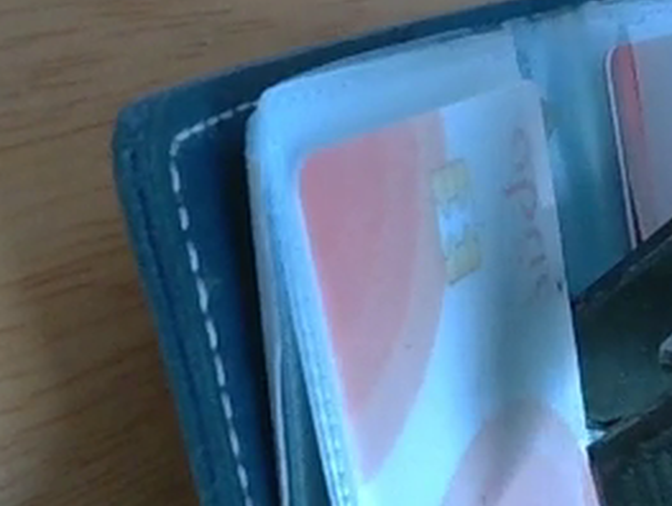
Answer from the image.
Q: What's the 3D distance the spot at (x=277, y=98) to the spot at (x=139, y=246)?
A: roughly 17 mm
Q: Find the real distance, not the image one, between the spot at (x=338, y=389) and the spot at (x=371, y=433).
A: roughly 6 mm
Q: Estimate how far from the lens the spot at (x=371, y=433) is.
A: roughly 83 mm
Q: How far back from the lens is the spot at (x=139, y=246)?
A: roughly 69 mm
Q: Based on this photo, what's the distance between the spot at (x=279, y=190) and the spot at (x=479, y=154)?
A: roughly 33 mm
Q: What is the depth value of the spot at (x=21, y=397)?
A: roughly 85 mm
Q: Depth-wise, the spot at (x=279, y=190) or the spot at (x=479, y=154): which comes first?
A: the spot at (x=279, y=190)
